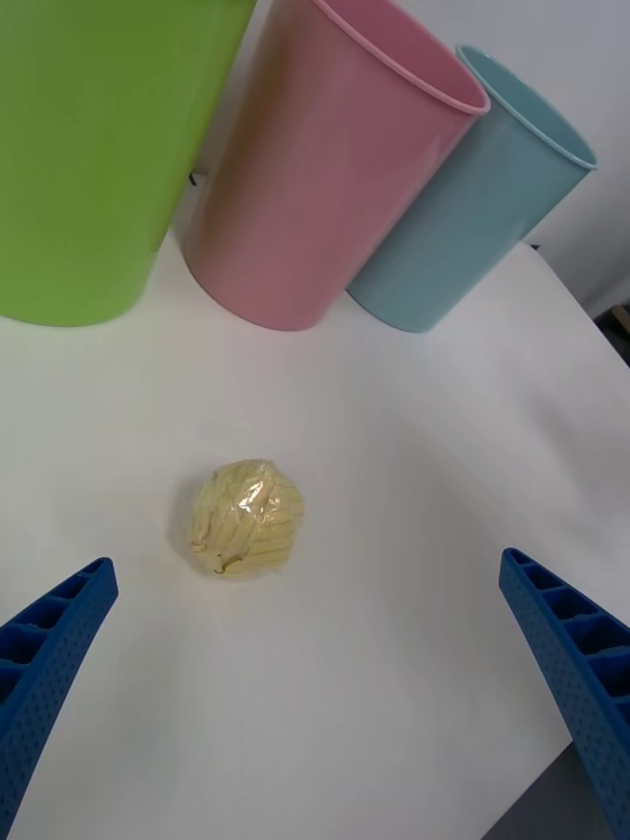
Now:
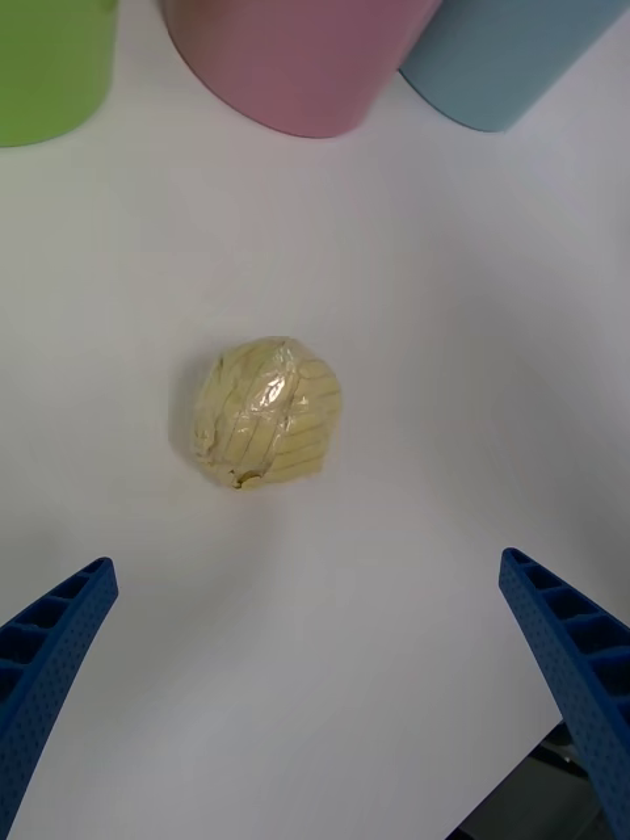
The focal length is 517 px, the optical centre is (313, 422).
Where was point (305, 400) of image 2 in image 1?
[277, 501]
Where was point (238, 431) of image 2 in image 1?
[227, 520]
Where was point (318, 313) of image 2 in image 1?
[287, 451]
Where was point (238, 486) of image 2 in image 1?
[221, 571]
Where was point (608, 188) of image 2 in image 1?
[512, 374]
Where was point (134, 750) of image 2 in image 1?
[117, 804]
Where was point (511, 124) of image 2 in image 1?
[433, 327]
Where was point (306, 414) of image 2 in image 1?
[278, 511]
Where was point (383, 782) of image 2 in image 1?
out of view
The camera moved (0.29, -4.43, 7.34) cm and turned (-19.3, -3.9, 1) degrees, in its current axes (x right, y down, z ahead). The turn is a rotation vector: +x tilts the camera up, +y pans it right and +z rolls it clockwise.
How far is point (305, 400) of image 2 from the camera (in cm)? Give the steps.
Same point in image 1: (277, 501)
Lens distortion: small
With the camera's turn undone = (277, 501) rotated by (19.3, 3.9, -1) degrees = (312, 325)
Parallax in y = 325 - 400 = -75 px
Pixels from centre = 325 - 422 = -97 px
Depth = (focal length · move down - pixels from centre · move ahead) / parallax = (517 · (-4.43) - (-97) · 7.34) / (-75) = (-2290.31 - (-711.98)) / (-75) = -1578.33 / (-75) = 21.0 cm
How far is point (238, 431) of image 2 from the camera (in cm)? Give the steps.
Same point in image 1: (227, 520)
Lens distortion: small
With the camera's turn undone = (227, 520) rotated by (19.3, 3.9, -1) degrees = (264, 345)
Parallax in y = 345 - 431 = -86 px
Pixels from centre = 345 - 422 = -77 px
Depth = (focal length · move down - pixels from centre · move ahead) / parallax = (517 · (-4.43) - (-77) · 7.34) / (-86) = (-2290.31 - (-565.18)) / (-86) = -1725.13 / (-86) = 20.1 cm
